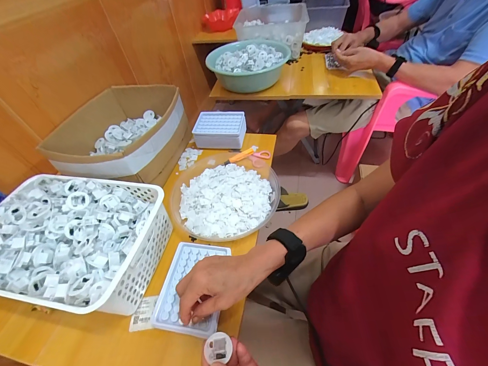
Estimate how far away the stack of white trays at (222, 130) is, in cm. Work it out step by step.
Edges: (192, 130), (246, 130)
Real span ≈ 15.4 cm
Span in the image = 246 - 192 = 54 px
Focal length ≈ 220 px
Depth = focal length · real span / span in the image = 220 · 15.4 / 54 = 62.7 cm
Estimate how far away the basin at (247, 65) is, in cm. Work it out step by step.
Edges: (205, 65), (290, 53)
Real span ≈ 31.8 cm
Span in the image = √((290 - 205)² + (65 - 53)²) = 86 px
Depth = focal length · real span / span in the image = 220 · 31.8 / 86 = 81.3 cm
